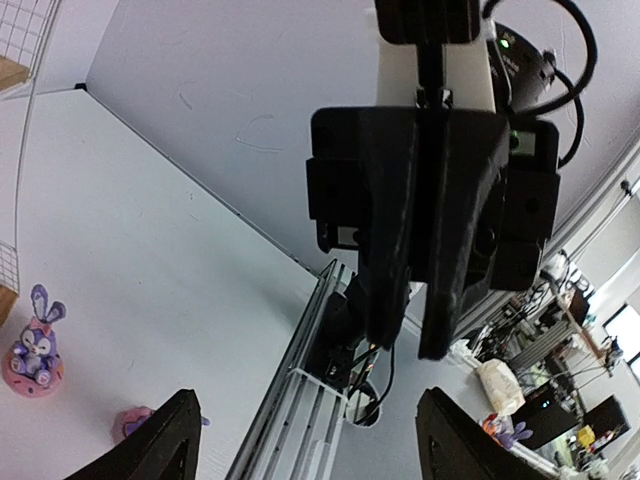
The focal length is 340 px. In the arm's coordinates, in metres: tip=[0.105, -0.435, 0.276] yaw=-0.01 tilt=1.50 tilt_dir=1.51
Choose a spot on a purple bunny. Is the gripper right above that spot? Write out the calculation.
Purple bunny: at (34, 360)
Going straight down, the gripper lands: below the picture
Error right in the picture ≈ -0.137 m
Error up in the picture ≈ 0.082 m
Picture right, in the arm's axes = (cos(yaw), sin(yaw)) = (cos(-0.01), sin(-0.01)) = (1.000, -0.010)
Picture up, in the arm's axes = (-sin(yaw), cos(yaw)) = (0.010, 1.000)
Move = error right × picture right + error up × picture up = -0.137 × (1.000, -0.010) + 0.082 × (0.010, 1.000) = (-0.136, 0.083) m
Target = tip + move = (0.105, -0.435) + (-0.136, 0.083) = (-0.031, -0.352) m
Distance to move = √((-0.136)² + 0.083²) = 0.159 m
Lined up (within 0.02 m)? 0.159 ≥ 0.02, so no
